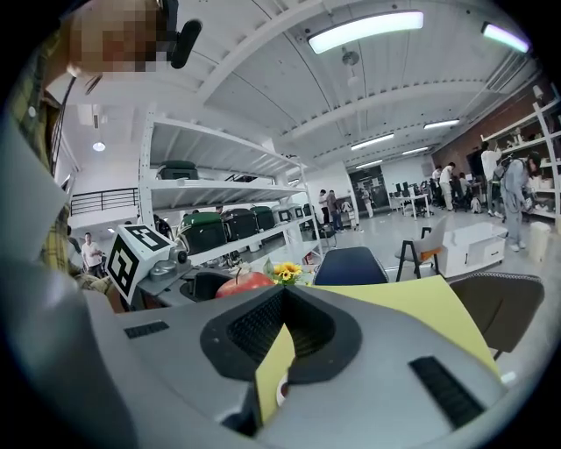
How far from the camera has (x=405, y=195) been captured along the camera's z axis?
12.573 feet

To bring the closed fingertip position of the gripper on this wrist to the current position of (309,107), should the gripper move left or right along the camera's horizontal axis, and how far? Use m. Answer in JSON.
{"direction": "right", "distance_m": 0.480}

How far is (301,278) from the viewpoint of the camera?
0.521 metres

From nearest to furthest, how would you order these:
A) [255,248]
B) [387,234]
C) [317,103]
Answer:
1. [317,103]
2. [387,234]
3. [255,248]

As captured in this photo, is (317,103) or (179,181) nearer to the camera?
(179,181)

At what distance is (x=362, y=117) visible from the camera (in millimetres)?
2328

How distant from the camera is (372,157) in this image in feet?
15.617

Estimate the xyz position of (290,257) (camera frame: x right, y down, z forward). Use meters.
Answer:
(0.081, 0.443, 1.576)

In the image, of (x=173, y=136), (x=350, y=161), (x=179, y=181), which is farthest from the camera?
(x=350, y=161)

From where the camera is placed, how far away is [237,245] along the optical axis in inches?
34.19

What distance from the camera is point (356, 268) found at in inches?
28.15

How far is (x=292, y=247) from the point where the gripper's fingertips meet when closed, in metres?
1.994

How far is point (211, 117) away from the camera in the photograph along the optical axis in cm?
139.4

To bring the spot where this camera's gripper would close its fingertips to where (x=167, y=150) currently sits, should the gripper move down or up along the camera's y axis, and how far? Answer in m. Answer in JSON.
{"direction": "up", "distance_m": 0.625}

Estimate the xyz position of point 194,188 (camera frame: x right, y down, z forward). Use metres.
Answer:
(-0.536, -0.197, 0.692)

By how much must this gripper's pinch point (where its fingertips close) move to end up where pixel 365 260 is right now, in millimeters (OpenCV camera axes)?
(509, 186, 613)

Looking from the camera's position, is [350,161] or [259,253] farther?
[350,161]

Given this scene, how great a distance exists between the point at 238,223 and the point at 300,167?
1542mm

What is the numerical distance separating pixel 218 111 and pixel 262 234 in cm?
180.4

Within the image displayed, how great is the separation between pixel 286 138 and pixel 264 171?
1329mm

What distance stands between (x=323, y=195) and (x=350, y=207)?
1170 mm

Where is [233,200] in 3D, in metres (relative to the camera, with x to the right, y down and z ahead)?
(-0.609, -0.250, 1.533)

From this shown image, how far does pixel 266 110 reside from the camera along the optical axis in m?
1.878

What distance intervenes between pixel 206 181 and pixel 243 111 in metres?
1.862

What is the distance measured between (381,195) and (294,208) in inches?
203.02

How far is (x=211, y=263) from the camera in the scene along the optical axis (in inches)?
145.25

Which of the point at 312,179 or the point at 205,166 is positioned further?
the point at 312,179
